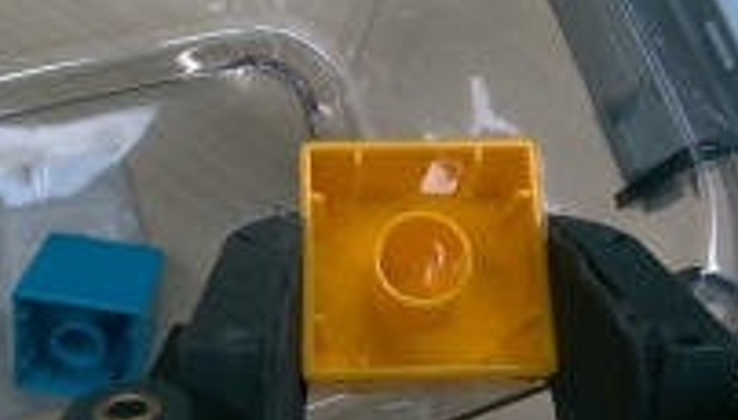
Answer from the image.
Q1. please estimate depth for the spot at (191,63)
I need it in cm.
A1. 25.6 centimetres

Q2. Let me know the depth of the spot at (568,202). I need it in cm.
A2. 16.1 centimetres

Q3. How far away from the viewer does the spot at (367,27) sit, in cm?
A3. 24.0 centimetres

